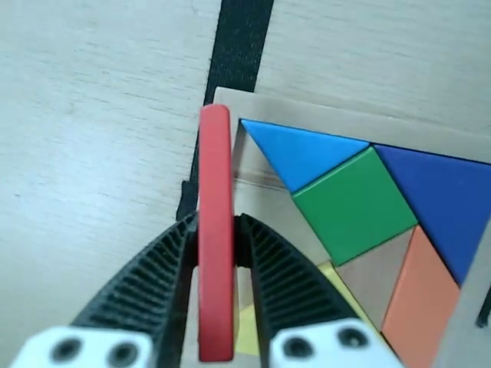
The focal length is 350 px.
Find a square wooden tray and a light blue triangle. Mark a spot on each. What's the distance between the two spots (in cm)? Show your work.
Square wooden tray: pixel (322, 118), depth ≈ 13.4 cm
Light blue triangle: pixel (295, 149), depth ≈ 13.5 cm
Difference in the image plane ≈ 1.6 cm
Depth difference = 13.5 − 13.4 = 0.1 cm
Straight-line distance = √(difference in the image plane² + depth difference²) = √(1.6² + 0.1²) = 1.6 cm
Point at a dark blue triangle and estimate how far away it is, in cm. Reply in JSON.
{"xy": [445, 192], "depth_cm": 13.1}
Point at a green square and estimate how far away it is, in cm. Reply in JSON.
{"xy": [353, 202], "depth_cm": 13.5}
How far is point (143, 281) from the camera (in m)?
0.094
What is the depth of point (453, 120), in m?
0.132
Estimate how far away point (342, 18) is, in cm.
12.8
